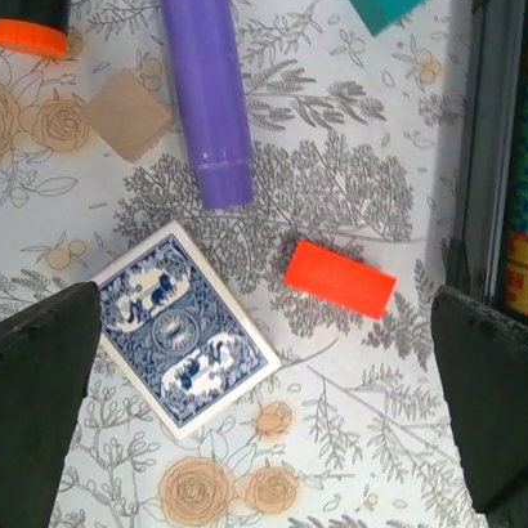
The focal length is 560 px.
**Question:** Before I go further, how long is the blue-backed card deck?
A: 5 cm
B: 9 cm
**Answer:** B

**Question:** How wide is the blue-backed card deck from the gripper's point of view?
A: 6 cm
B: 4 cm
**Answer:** A

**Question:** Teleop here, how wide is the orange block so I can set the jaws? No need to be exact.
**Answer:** 2 cm.

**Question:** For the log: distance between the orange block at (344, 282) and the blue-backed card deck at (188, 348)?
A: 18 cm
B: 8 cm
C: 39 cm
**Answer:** B

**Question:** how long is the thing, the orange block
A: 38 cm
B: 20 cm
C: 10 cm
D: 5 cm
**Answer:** D

